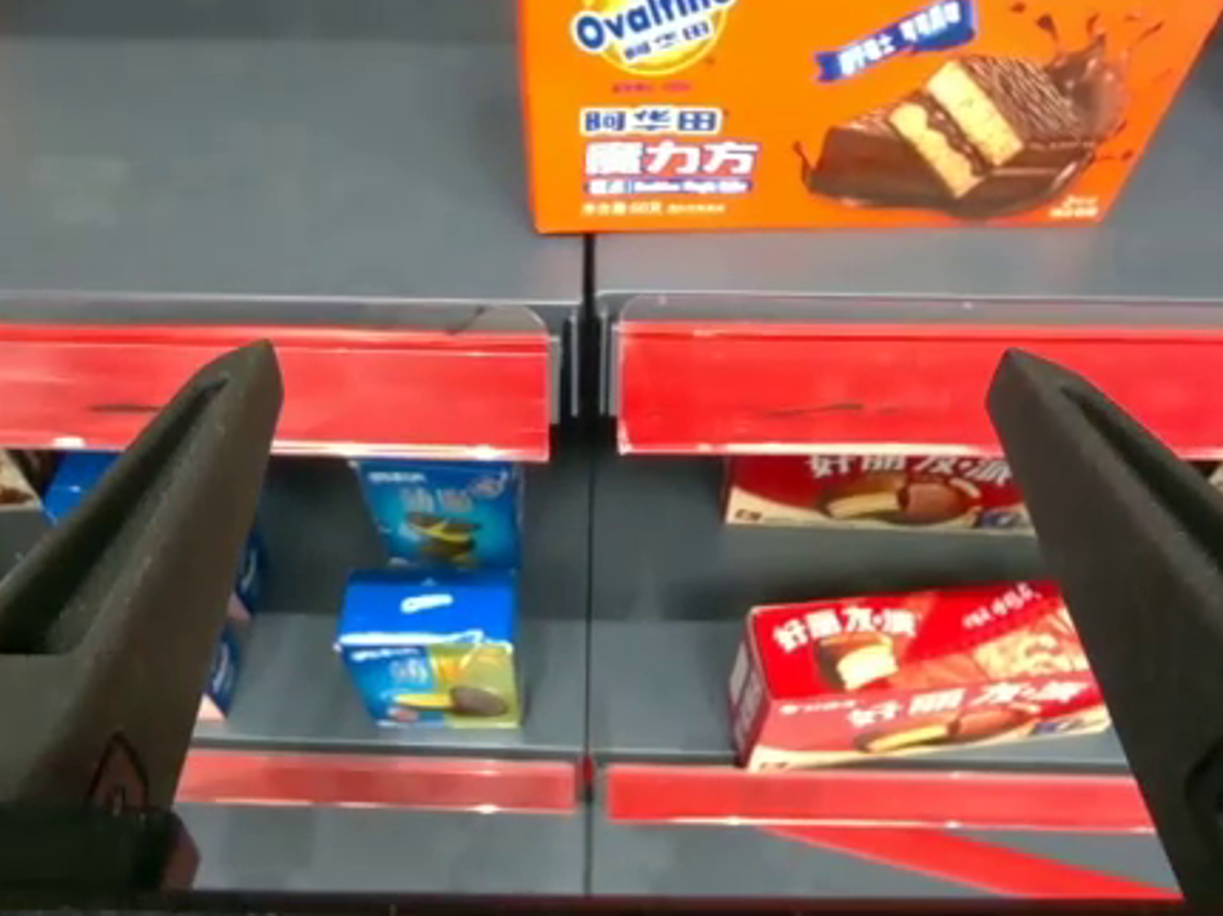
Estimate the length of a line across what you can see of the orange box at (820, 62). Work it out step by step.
True span ≈ 16.8 cm
Edges: (521, 62), (1190, 62)
Apparent span = 1190 - 521 = 669 px
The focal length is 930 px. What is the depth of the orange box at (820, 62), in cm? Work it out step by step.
Distance from the camera = focal length × true span / apparent span = 930 × 16.8 / 669 = 23.4 cm
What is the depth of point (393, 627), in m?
0.486
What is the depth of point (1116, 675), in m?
0.096
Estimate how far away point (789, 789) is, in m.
0.562
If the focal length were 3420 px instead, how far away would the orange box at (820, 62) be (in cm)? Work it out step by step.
Distance from the camera = focal length × true span / apparent span = 3420 × 16.8 / 669 = 85.9 cm
